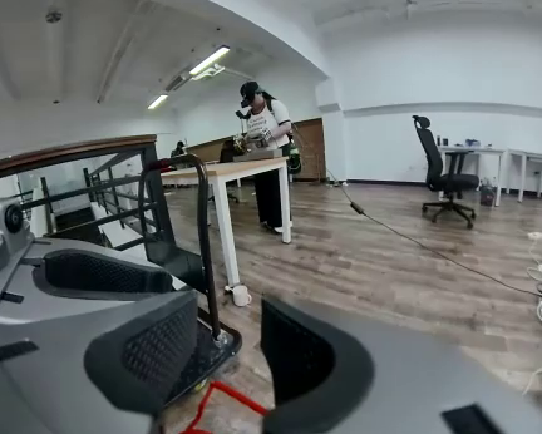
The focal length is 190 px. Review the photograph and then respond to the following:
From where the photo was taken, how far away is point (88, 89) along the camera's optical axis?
9.444 ft

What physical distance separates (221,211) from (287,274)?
2.115ft

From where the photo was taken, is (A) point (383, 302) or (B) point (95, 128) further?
(B) point (95, 128)

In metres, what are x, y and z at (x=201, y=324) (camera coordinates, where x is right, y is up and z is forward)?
(-0.259, -0.439, 0.674)

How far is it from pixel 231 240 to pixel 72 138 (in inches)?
245.89

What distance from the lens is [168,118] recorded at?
5420 mm

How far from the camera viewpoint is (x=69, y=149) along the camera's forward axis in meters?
0.514

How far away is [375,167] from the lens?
3542mm

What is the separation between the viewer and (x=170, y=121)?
5.471 meters

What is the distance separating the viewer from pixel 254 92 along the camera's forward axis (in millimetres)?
1457

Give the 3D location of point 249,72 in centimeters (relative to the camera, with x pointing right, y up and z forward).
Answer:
(-38.4, 361.8, 395.4)

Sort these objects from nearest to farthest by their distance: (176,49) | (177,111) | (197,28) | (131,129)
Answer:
(197,28) < (176,49) < (131,129) < (177,111)

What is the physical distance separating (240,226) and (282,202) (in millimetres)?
765

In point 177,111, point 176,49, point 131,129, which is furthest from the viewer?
point 177,111

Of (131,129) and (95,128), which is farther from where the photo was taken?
(131,129)

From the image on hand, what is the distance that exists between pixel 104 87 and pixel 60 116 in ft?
5.550

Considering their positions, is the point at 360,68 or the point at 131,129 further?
the point at 131,129

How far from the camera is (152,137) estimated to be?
860 mm

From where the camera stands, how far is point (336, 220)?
213.0 centimetres

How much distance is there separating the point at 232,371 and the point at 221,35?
461.1cm

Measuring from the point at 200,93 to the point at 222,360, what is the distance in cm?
648.4

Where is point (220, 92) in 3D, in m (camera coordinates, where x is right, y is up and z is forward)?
(-1.303, 3.563, 4.557)

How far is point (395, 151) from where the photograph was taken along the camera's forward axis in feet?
10.619
